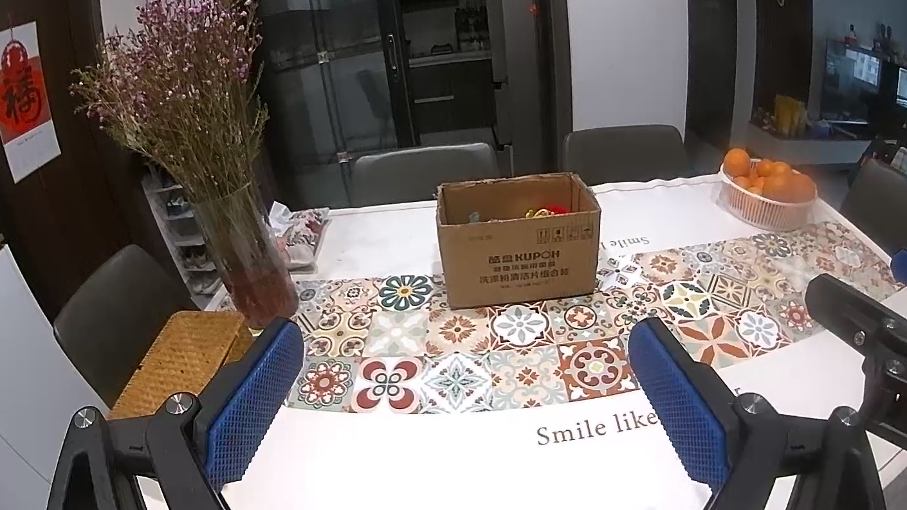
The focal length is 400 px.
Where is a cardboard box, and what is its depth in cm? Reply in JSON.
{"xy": [507, 257], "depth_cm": 55.6}
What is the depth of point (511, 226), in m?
0.532
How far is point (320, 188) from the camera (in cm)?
197.2
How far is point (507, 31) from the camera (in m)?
1.730
